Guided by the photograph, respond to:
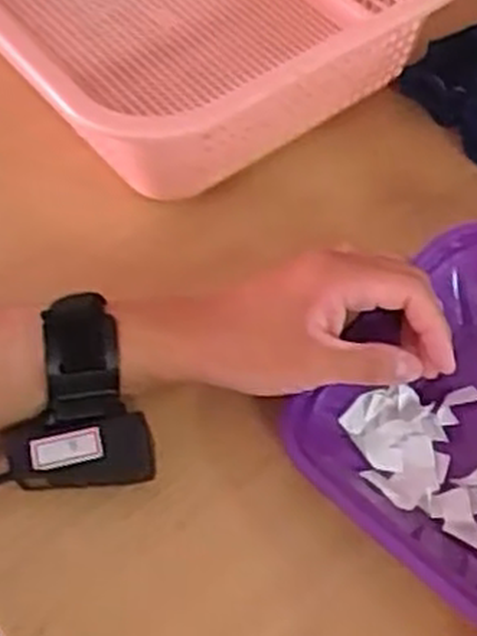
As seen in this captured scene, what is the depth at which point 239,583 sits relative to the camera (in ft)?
1.546

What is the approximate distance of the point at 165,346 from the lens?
48.7cm

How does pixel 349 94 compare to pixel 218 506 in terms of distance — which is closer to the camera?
pixel 218 506

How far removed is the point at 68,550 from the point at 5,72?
0.374 metres

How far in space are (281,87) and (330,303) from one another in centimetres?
15.0

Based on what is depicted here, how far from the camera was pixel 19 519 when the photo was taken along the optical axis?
1.652ft

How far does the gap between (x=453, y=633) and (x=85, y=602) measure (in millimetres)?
177

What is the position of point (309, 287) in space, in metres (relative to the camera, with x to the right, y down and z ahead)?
(0.036, -0.015, 0.474)

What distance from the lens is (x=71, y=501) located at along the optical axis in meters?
0.507

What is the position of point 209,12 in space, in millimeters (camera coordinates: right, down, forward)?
(-23, -246, 747)

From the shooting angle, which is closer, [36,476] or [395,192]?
[36,476]

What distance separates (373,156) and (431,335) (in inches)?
8.23

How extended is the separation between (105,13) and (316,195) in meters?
0.256

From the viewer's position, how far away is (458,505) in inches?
18.95

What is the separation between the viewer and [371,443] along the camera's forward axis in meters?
0.508

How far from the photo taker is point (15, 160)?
0.644m

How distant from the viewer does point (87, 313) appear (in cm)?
49.7

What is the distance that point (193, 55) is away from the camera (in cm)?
71.2

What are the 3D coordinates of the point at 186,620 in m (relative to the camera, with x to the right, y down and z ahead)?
(-0.023, 0.143, 0.461)

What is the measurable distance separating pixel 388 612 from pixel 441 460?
84 mm
